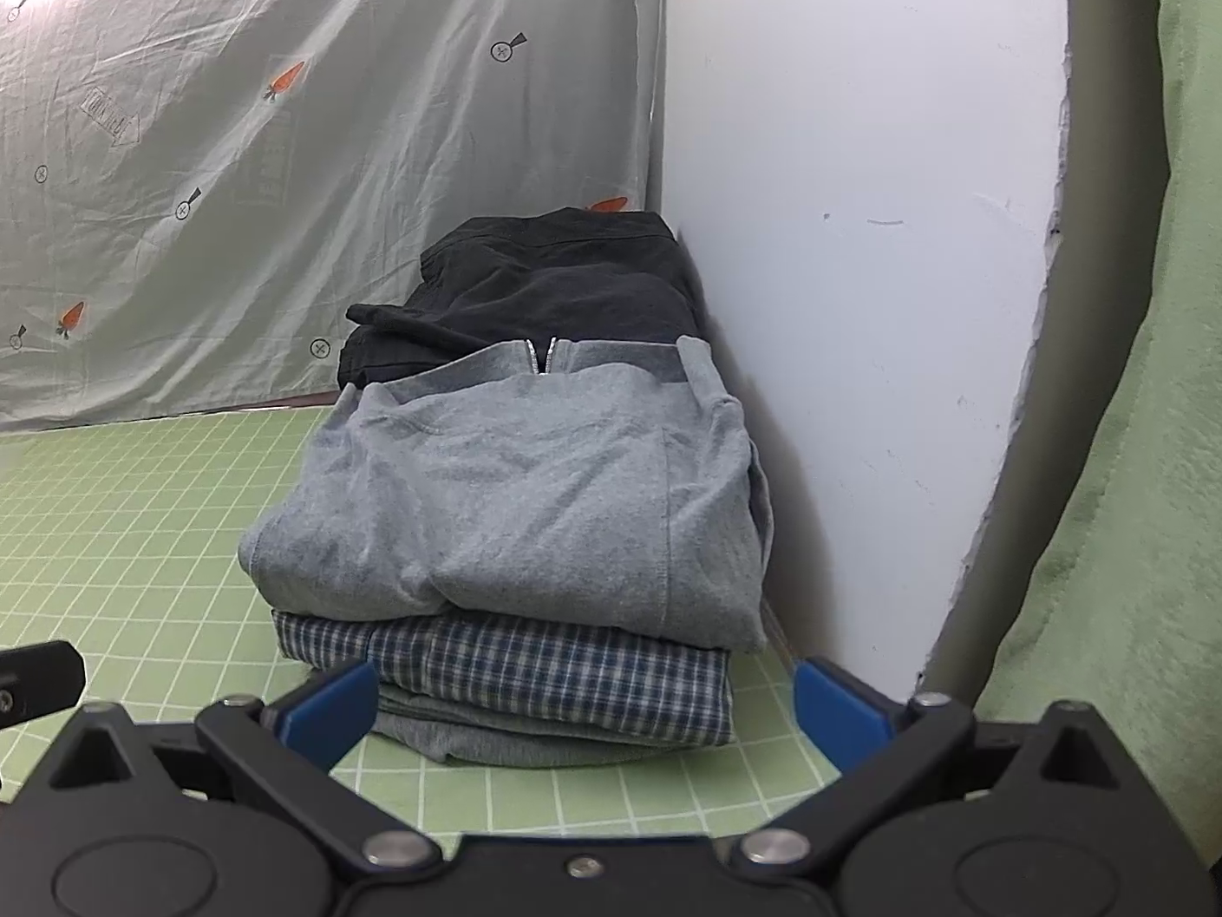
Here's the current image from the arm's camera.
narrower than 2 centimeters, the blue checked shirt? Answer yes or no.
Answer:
No
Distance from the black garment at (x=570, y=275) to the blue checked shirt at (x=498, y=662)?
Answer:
39.4 centimeters
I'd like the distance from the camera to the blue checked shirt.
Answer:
33.3 centimeters
